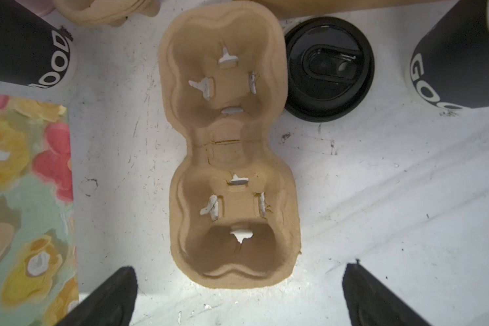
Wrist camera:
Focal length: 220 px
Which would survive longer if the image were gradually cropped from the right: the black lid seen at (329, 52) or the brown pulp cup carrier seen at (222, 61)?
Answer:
The brown pulp cup carrier
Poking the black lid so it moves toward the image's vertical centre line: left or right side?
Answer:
Right
